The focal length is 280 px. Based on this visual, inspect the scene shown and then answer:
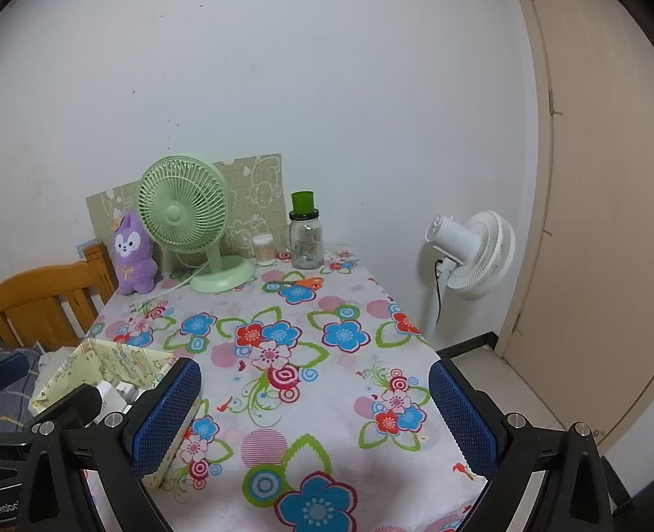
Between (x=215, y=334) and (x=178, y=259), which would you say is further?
(x=178, y=259)

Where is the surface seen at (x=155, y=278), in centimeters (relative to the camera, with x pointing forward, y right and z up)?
(68.2, -49.2, -3.1)

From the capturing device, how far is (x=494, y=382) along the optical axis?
1098 millimetres

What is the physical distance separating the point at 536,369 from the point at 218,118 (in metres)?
1.608

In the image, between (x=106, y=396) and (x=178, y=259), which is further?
(x=178, y=259)

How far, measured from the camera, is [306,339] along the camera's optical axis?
447 mm

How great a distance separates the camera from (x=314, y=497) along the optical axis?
210mm

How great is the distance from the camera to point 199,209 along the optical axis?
1.568ft

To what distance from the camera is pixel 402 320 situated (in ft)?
1.572

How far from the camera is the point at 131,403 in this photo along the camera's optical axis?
0.286 metres

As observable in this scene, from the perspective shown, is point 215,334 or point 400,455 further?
point 215,334

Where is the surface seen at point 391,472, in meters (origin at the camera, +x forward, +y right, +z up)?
(0.232, 0.074, -0.222)

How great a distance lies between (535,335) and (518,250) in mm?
410

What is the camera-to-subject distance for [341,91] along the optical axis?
64.4cm

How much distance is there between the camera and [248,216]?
72.6 centimetres

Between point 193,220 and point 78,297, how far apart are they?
58.3 centimetres

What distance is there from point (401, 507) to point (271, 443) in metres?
0.169

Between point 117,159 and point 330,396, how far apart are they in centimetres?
77.0

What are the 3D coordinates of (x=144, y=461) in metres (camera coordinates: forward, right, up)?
(0.055, -0.056, -0.060)

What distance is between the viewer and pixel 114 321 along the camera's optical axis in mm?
495

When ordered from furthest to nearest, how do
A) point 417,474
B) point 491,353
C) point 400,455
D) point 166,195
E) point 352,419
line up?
point 491,353 > point 166,195 > point 352,419 > point 400,455 > point 417,474

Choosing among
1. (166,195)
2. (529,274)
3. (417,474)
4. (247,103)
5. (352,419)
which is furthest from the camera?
(529,274)

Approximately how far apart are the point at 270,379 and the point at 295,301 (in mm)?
209
